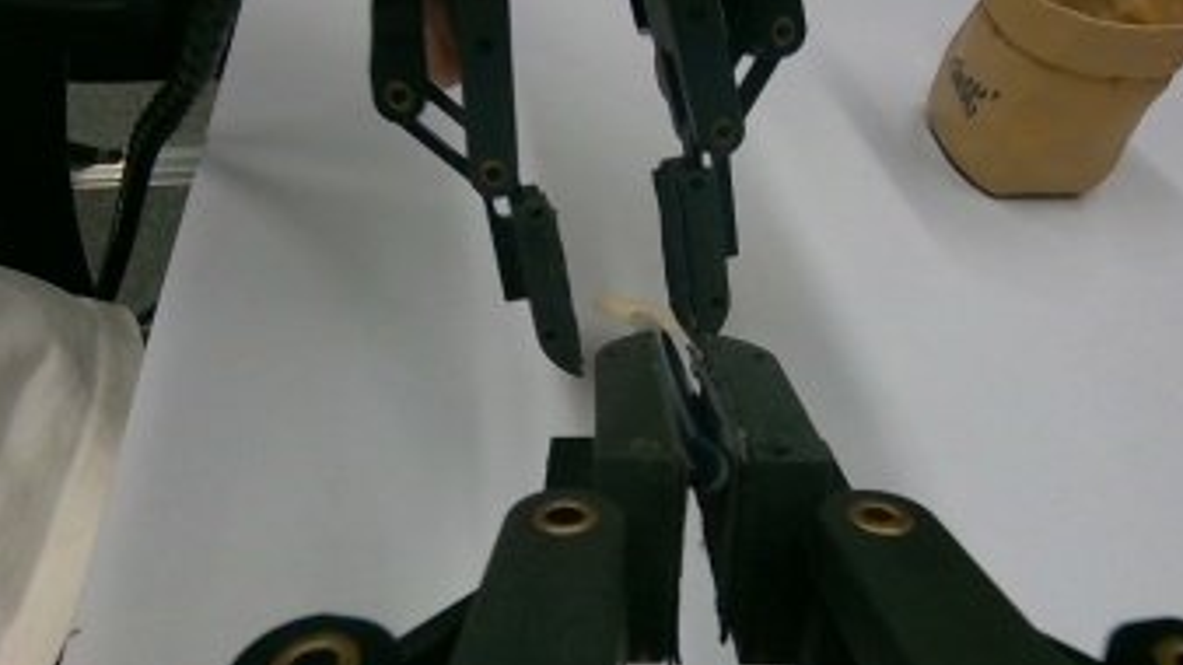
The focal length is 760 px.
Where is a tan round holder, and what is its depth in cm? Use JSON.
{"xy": [1072, 47], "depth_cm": 26.2}
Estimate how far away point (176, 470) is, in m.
0.208
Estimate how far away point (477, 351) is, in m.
0.242
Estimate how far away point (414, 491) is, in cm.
20.8
